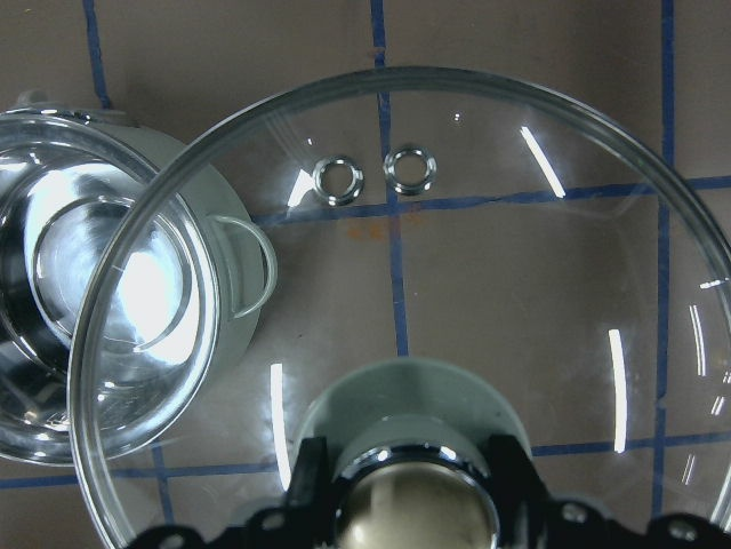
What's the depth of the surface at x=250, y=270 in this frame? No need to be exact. The distance from the camera to the surface at x=250, y=270 is 40 cm.
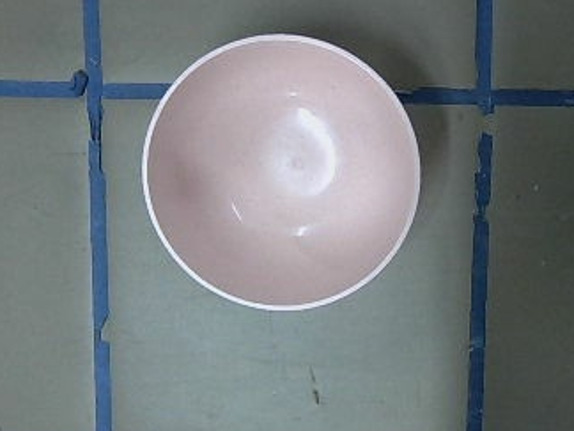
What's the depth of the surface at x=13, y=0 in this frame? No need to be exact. The distance from the camera to the surface at x=13, y=0 is 52 cm.
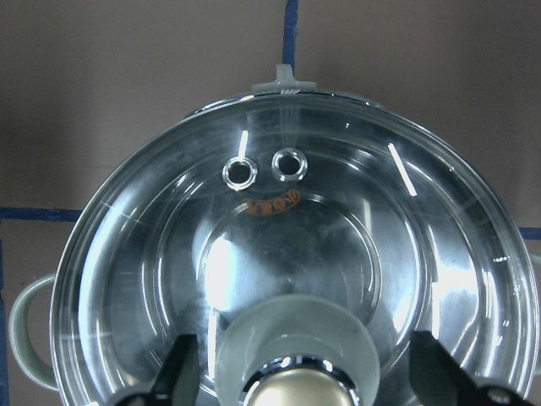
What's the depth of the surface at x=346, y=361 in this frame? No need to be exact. The distance from the camera to the surface at x=346, y=361 is 15 cm.
